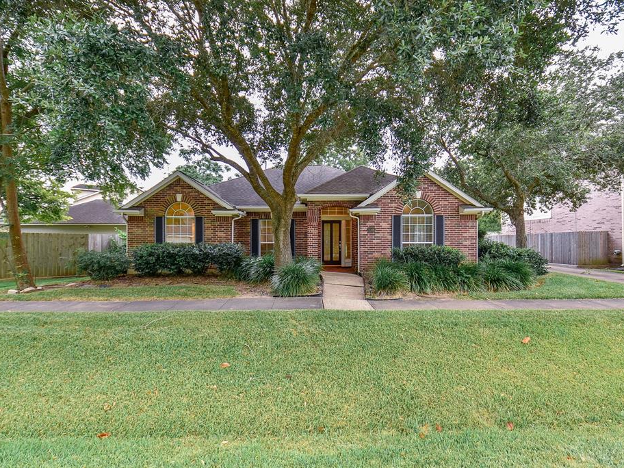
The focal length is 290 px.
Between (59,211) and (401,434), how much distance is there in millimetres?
16396

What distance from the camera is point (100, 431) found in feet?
10.8

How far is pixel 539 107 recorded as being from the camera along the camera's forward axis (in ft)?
27.4

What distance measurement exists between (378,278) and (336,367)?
422 centimetres

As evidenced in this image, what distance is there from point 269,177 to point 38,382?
12.7 meters

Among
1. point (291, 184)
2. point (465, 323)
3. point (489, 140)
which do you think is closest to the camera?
point (465, 323)

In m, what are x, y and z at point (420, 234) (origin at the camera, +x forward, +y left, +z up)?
(11.74, -4.27, -0.01)

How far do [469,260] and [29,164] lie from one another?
618 inches

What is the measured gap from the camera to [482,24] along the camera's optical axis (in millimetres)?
4840

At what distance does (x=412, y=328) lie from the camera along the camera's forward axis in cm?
548

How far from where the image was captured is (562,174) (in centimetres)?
1069

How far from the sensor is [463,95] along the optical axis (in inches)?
329

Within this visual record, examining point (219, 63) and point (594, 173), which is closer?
point (219, 63)

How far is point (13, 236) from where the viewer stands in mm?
8660

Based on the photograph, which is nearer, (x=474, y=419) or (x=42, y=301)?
(x=474, y=419)

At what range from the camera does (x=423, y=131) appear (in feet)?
28.9

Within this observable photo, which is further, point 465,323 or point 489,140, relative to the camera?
point 489,140

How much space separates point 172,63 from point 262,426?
6805 millimetres

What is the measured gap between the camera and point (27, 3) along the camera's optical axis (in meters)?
6.44

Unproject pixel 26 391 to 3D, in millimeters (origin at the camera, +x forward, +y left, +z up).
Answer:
(3837, 3829, -2103)

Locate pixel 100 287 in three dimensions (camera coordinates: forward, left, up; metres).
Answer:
(8.87, 6.52, -1.65)

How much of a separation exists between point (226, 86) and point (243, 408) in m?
7.53

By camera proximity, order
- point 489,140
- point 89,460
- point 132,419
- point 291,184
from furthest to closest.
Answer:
point 489,140
point 291,184
point 132,419
point 89,460
